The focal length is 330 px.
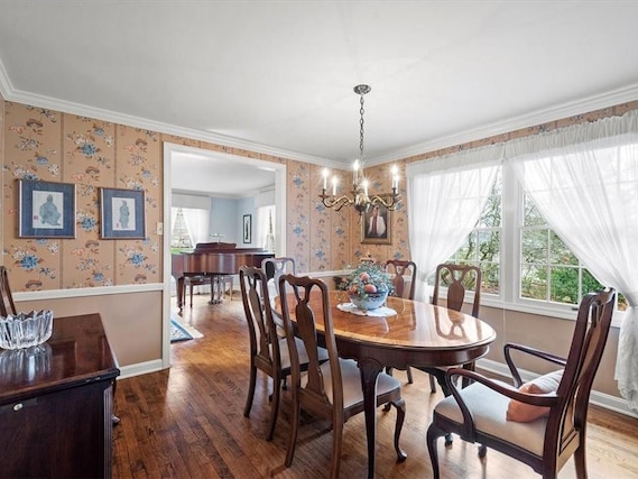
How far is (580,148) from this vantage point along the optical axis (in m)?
2.65

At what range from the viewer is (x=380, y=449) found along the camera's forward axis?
205 cm

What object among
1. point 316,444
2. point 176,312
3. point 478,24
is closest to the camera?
point 478,24

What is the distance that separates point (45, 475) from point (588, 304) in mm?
2037

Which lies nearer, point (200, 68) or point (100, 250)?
point (200, 68)

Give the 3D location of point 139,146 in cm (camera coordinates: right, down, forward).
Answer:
(-176, -92, 325)

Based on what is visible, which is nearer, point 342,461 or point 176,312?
point 342,461

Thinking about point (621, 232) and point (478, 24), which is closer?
point (478, 24)

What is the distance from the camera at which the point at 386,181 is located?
4.49 m

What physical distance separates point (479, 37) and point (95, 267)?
350cm

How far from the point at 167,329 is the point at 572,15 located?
3.95 m

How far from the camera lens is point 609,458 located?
195cm

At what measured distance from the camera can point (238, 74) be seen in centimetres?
234

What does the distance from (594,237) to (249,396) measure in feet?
9.76

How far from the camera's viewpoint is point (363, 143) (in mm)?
3904

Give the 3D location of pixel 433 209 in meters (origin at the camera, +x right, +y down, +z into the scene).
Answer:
(1.32, -0.35, 3.74)

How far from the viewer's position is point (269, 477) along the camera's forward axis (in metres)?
1.81

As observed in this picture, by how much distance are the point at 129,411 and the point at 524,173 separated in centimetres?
390

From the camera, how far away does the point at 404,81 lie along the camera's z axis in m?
2.39

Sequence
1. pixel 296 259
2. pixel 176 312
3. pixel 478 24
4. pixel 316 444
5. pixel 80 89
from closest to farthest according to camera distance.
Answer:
pixel 478 24 → pixel 316 444 → pixel 80 89 → pixel 296 259 → pixel 176 312

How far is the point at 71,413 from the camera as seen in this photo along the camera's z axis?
1168 mm

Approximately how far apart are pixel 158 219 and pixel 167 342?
127 cm

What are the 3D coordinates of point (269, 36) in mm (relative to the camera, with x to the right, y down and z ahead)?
(-284, -1176, 1901)
